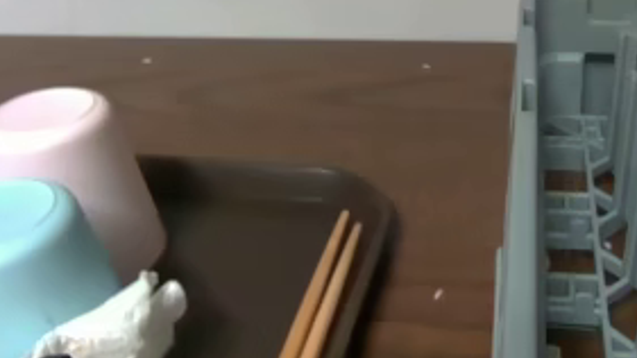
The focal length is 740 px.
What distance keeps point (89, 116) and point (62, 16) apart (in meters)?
0.36

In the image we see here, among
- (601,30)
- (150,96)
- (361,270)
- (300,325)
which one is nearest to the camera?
(300,325)

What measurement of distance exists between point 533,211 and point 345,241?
166 millimetres

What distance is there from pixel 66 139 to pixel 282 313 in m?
0.12

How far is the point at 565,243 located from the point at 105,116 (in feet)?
0.74

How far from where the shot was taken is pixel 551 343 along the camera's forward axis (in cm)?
30.6

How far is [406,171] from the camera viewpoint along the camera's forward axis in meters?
0.44

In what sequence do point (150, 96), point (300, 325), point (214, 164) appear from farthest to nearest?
point (150, 96) → point (214, 164) → point (300, 325)

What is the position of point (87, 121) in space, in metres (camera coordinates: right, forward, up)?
(-0.100, 0.350, 0.026)

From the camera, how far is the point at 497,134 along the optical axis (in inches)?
18.33

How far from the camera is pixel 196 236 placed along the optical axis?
0.41 meters

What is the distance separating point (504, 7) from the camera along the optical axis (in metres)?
0.57

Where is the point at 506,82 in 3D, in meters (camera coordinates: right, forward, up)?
(0.139, 0.526, 0.071)

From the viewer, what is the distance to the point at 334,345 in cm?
32.0

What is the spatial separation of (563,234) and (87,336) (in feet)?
0.71

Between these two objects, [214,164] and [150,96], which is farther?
[150,96]

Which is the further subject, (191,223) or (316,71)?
(316,71)

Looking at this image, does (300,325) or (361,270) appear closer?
(300,325)

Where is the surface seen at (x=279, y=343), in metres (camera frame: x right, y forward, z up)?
(-0.015, 0.335, -0.072)

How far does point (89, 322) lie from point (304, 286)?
11.2 cm

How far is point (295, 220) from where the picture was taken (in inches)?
16.12

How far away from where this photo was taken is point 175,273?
15.19 inches

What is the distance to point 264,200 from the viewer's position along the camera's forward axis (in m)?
0.43
